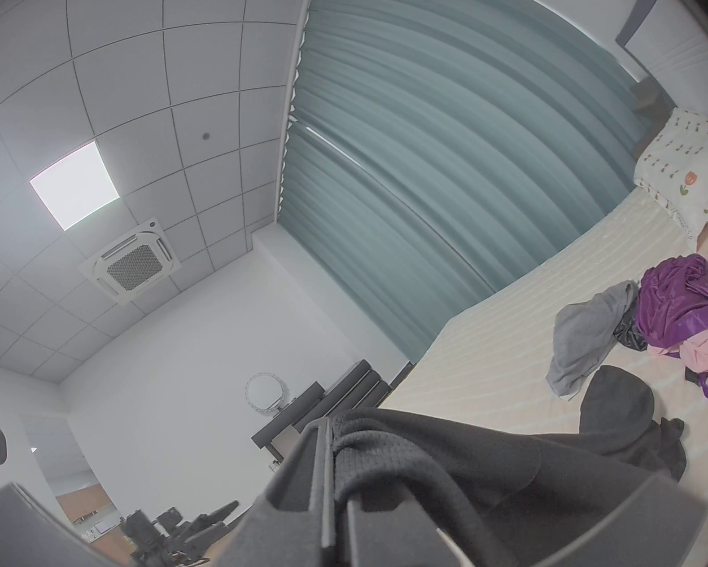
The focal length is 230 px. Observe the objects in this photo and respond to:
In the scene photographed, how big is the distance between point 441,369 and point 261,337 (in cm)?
245.4

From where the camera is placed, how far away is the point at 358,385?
105.25 inches

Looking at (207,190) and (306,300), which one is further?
(306,300)

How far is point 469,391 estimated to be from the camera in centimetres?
75.9

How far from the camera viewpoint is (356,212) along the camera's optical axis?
2.297 m

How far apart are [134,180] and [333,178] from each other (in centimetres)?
182.2

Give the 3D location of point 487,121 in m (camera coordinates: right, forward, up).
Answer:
(0.821, 1.154, 0.976)

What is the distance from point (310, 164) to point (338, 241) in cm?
92.0

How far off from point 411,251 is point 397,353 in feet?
5.033

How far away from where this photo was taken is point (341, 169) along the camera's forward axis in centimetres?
211.3

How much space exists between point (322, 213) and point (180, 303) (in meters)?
2.323

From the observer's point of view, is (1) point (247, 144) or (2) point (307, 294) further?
(2) point (307, 294)

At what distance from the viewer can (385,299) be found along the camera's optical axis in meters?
2.714

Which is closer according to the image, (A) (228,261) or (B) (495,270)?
(B) (495,270)

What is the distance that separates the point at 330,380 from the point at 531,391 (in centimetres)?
271.7

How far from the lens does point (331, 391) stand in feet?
8.348

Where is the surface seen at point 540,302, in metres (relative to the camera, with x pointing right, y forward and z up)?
(0.780, 0.828, -0.065)

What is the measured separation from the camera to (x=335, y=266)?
9.948ft

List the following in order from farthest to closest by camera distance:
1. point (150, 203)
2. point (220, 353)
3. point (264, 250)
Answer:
point (264, 250)
point (220, 353)
point (150, 203)

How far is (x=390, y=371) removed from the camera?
2888 mm

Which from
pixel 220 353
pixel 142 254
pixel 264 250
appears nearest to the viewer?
pixel 142 254

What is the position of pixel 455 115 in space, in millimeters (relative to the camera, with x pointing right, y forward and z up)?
(662, 1255, 1064)

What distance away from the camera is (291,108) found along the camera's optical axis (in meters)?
2.031
